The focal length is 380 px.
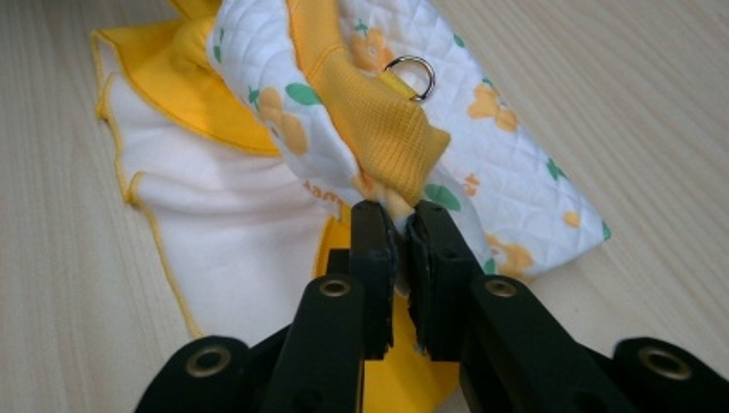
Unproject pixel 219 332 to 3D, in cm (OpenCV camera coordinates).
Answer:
(-5.8, 5.1, 15.0)

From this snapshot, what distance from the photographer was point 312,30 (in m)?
0.105

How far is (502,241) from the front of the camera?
14.6cm

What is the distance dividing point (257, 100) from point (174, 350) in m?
0.108

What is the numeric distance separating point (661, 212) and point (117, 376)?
0.249 metres

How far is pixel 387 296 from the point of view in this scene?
77 millimetres

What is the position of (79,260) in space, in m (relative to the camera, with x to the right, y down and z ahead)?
(-0.123, 0.024, 0.160)

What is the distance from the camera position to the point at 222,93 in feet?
0.601

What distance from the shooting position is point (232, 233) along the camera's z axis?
0.164m

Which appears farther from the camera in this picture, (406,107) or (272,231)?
(272,231)

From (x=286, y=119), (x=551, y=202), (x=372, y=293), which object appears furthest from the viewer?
(x=551, y=202)

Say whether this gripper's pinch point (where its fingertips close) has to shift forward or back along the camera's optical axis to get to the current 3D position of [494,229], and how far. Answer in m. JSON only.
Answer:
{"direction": "forward", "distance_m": 0.036}

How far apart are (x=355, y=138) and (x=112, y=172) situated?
14.2 cm

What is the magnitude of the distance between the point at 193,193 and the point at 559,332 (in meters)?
0.157

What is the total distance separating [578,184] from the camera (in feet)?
0.595

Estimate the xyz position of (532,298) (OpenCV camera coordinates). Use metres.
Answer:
(0.030, 0.016, 0.066)

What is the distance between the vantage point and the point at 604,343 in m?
0.155

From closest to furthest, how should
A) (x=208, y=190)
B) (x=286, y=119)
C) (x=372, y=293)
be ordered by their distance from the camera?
(x=372, y=293)
(x=286, y=119)
(x=208, y=190)

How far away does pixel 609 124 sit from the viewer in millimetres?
194

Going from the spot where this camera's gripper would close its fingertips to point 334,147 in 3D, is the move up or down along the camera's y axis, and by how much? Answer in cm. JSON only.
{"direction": "up", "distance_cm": 2.1}

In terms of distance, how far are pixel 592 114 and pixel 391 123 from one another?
0.158 m

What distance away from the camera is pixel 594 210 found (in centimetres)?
14.5

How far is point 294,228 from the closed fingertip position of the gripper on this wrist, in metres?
0.066

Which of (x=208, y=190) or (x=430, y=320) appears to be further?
(x=208, y=190)

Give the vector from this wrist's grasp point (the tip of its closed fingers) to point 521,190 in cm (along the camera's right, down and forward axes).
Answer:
(5.5, -1.3, 3.7)

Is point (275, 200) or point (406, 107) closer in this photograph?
point (406, 107)

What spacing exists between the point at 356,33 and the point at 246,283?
0.405 feet
